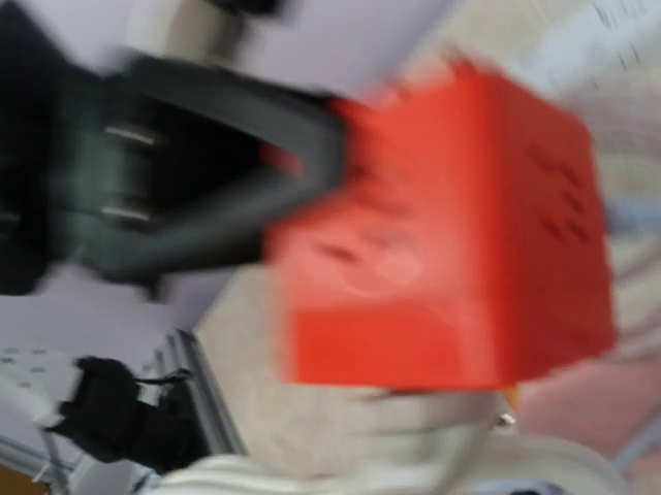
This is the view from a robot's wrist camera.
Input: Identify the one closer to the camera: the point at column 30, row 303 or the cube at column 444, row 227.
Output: The cube at column 444, row 227.
